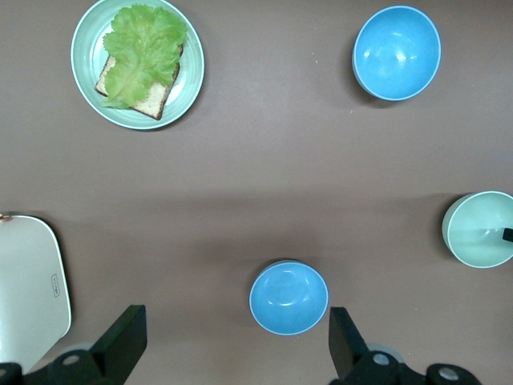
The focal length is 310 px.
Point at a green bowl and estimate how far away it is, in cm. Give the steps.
Position in the image: (481, 228)
Opposite edges: (477, 192), (477, 268)
Size in the image = 268 - 192 = 76 px
True size ≈ 13.4 cm
Depth = focal length * true size / size in the image = 310 * 13.4 / 76 = 54.7 cm
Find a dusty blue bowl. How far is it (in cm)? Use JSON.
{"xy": [288, 296], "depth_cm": 57.0}
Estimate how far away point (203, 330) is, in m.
0.59
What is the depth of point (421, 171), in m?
0.55
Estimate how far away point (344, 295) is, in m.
0.59
